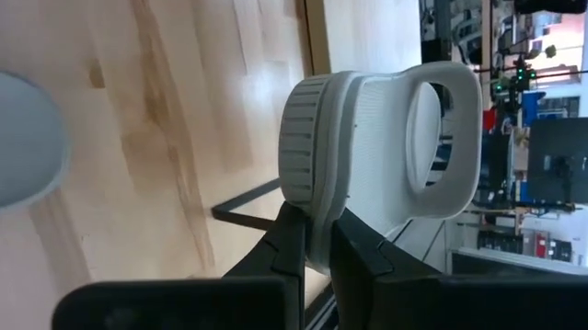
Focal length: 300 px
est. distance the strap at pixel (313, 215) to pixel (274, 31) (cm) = 31.3
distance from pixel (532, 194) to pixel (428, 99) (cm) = 311.0
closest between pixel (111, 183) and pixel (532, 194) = pixel (111, 183)
